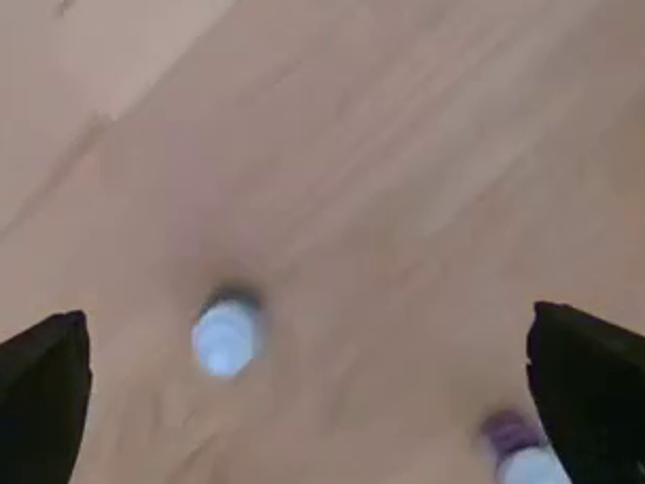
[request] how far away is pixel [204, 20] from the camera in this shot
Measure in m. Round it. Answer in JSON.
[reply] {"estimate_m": 0.21}
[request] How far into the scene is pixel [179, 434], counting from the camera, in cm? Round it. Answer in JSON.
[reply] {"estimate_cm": 23}
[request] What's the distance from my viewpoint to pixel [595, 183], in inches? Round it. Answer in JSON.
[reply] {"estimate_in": 9}
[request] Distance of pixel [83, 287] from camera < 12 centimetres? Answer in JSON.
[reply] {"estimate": false}
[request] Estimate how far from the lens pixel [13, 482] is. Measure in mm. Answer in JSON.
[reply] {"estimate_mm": 76}
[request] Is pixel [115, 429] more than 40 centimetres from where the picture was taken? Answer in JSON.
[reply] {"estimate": false}
